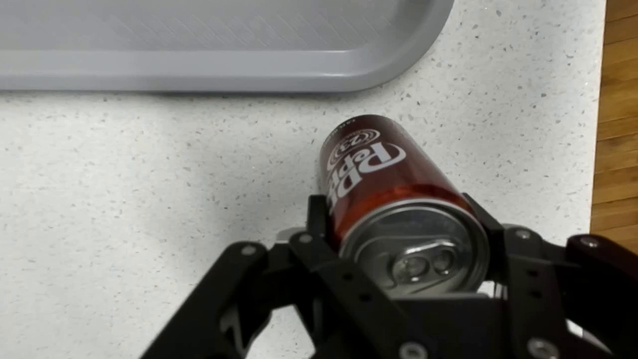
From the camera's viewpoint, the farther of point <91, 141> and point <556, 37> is point <91, 141>.
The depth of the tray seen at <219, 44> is 8.2 inches.
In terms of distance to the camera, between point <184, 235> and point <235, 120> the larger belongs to point <184, 235>.
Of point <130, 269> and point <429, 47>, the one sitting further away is point <130, 269>.
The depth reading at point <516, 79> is 8.4 inches.
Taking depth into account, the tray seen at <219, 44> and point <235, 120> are 1.8 inches apart.
